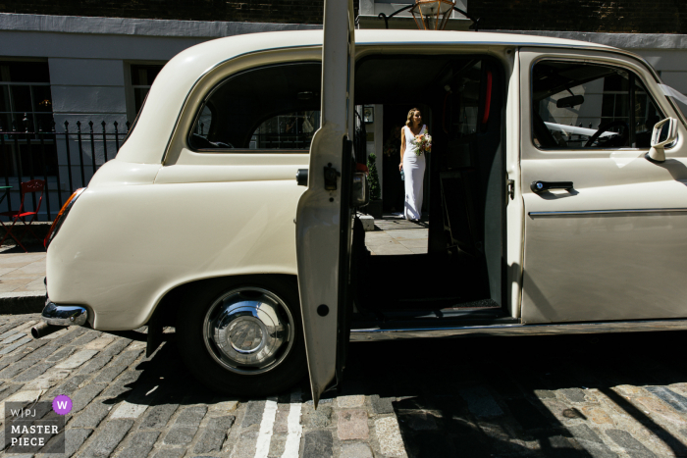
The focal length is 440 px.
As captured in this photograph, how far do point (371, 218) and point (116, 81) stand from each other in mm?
5522

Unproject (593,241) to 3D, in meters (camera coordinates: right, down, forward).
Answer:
(1.39, 0.07, 2.46)

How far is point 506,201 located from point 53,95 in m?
8.88

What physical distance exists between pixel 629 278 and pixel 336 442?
1858mm

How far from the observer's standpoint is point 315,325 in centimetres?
179

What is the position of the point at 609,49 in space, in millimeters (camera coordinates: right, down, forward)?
(1573, -1060, 2611)

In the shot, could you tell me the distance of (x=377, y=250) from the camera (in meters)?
5.59

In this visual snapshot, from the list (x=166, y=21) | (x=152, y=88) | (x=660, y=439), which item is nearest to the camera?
(x=660, y=439)

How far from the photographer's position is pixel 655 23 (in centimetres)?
920

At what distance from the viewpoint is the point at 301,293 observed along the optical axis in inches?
69.4

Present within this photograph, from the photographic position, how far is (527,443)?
210cm

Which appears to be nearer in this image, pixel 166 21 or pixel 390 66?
pixel 390 66

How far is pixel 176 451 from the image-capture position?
2096 mm

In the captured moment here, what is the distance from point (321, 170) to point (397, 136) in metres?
8.49

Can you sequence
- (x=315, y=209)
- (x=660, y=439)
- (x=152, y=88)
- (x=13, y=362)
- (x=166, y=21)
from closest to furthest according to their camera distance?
(x=315, y=209) → (x=660, y=439) → (x=152, y=88) → (x=13, y=362) → (x=166, y=21)

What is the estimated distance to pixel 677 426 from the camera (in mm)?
2227

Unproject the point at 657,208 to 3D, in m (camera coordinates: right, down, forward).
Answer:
(1.74, -0.11, 2.46)

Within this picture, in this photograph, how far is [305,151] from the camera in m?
2.46

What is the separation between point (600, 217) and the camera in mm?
2445

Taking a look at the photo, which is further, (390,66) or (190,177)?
(390,66)

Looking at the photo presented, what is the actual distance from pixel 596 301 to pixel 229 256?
2.07 m

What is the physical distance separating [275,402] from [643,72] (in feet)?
9.51

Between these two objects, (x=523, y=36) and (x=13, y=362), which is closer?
(x=523, y=36)
